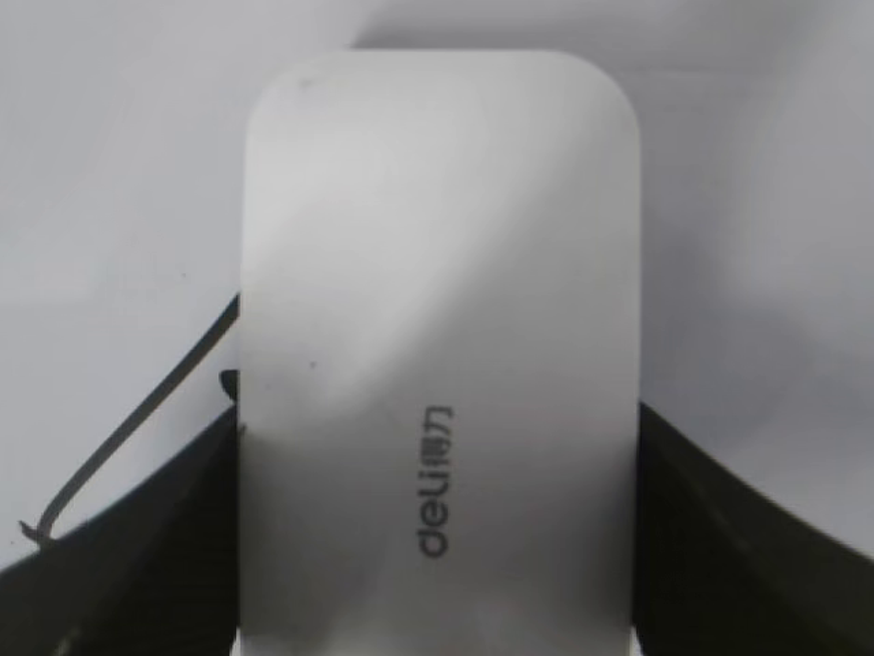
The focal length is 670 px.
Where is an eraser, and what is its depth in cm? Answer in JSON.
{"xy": [437, 342], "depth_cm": 10.0}
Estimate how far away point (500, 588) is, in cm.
10.1
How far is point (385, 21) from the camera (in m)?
0.14
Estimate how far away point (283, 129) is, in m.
0.10
